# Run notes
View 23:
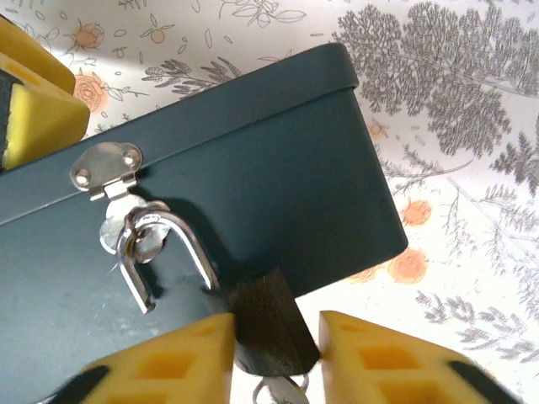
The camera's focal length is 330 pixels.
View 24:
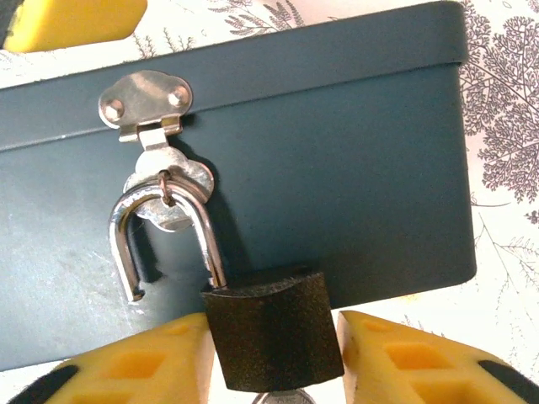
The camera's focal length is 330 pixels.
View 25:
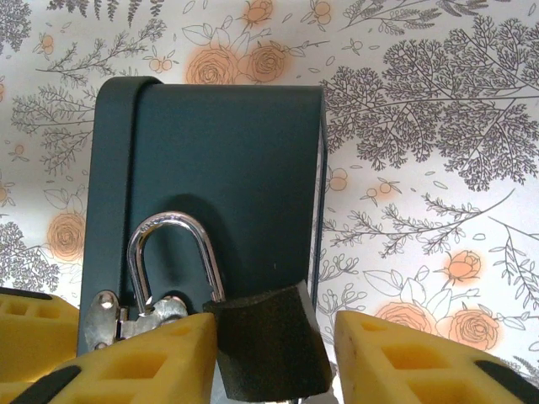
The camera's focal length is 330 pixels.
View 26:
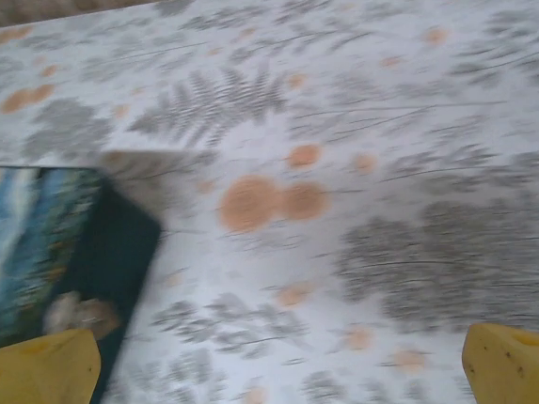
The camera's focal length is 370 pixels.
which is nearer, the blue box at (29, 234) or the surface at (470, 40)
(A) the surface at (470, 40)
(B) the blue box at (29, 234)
B
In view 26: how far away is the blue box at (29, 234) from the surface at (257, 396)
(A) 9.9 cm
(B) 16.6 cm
B
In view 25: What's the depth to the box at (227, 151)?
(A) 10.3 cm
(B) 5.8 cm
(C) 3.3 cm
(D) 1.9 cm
A
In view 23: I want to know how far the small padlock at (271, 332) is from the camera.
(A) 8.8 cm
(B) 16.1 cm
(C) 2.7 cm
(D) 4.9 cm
A
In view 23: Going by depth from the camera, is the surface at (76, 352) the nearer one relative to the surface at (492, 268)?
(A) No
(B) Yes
B
